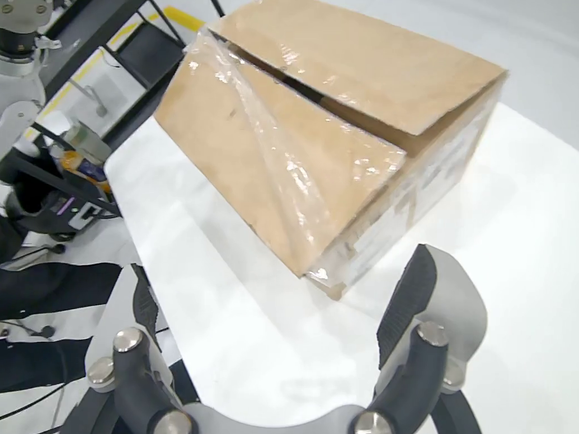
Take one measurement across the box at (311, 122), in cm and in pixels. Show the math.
True size ~ 24.4 cm
Opposite edges: (230, 203), (406, 30)
Size in the image = sqrt((406 - 230)**2 + (203 - 30)**2) = 247 px
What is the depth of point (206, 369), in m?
0.390
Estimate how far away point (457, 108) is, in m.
0.214
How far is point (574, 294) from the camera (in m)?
0.264
